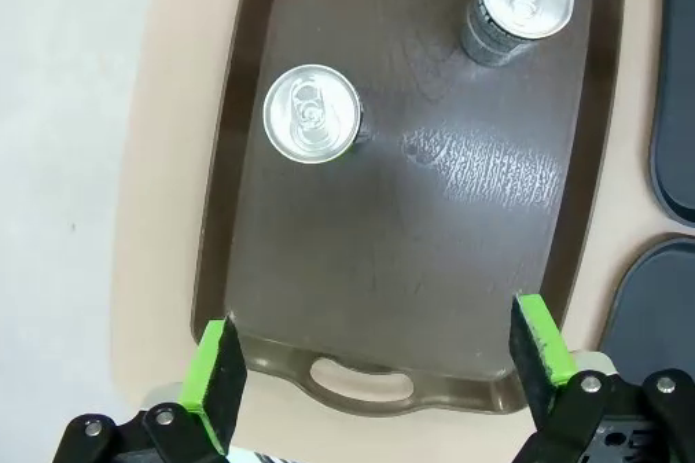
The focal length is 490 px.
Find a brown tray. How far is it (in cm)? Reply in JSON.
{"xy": [379, 258], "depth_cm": 37.9}
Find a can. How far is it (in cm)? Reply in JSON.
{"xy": [522, 3], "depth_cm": 23.7}
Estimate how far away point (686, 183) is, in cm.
35.3
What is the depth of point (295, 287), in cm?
38.7
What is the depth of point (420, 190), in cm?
36.9
